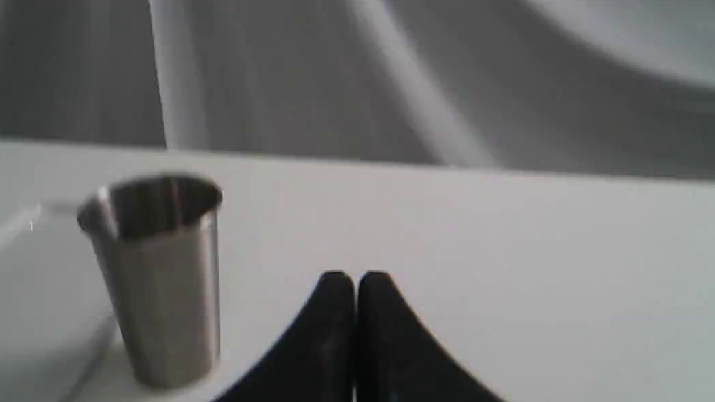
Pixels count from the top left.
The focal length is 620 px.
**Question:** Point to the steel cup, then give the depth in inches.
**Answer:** column 159, row 277, 15.6 in

